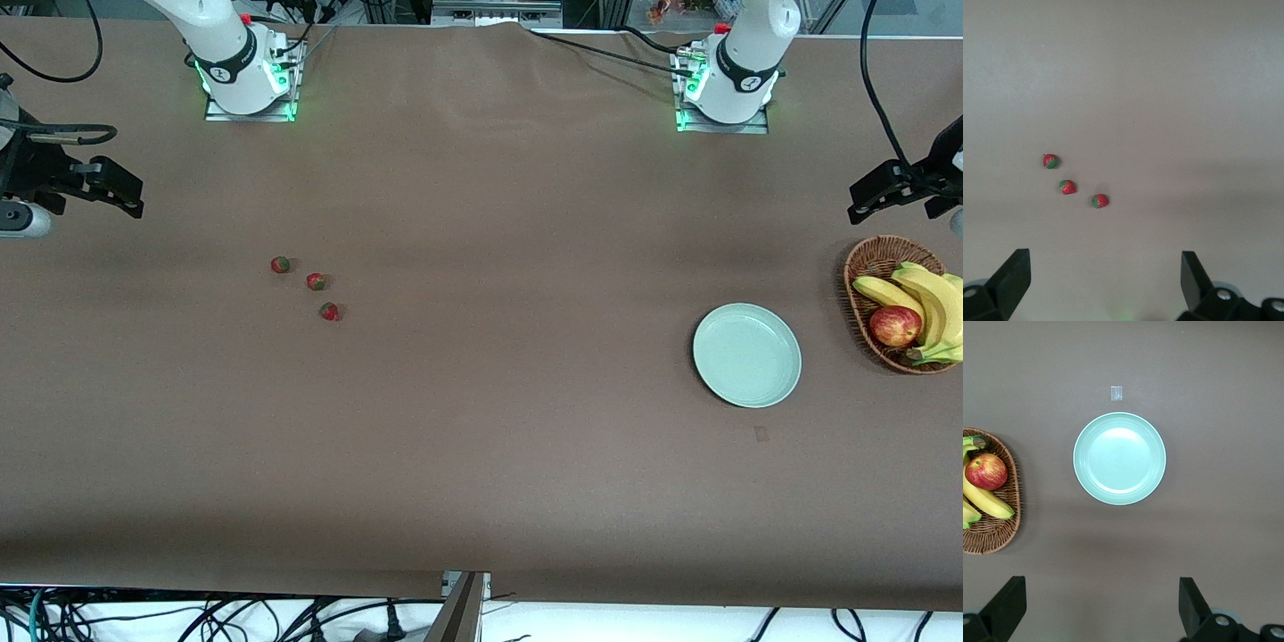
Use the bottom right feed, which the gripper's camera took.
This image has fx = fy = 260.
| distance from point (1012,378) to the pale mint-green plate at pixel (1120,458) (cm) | 29.1 |
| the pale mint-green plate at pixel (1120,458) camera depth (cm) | 57.3 |
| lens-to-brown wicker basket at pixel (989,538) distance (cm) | 58.8 |
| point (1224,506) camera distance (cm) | 59.1 |
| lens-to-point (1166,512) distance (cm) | 59.3 |
